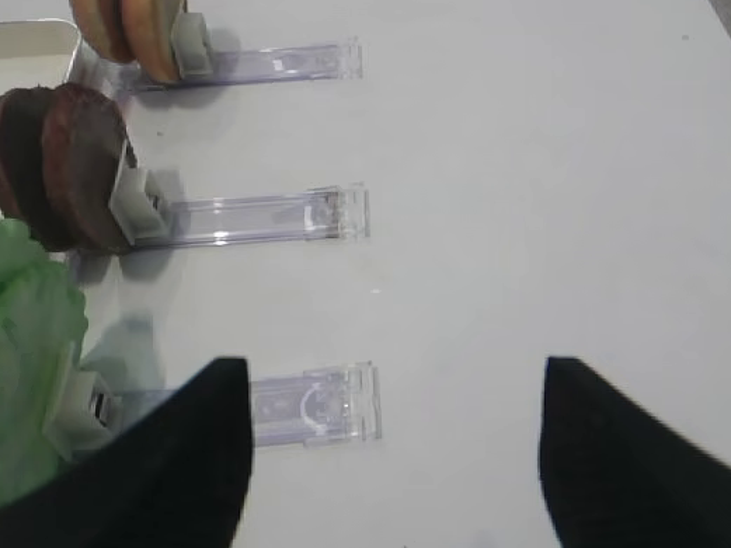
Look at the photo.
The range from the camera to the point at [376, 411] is 32.2 cm.
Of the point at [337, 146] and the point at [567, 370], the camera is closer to the point at [567, 370].
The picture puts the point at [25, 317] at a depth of 25.8 cm.
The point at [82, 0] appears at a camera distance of 39.8 cm.
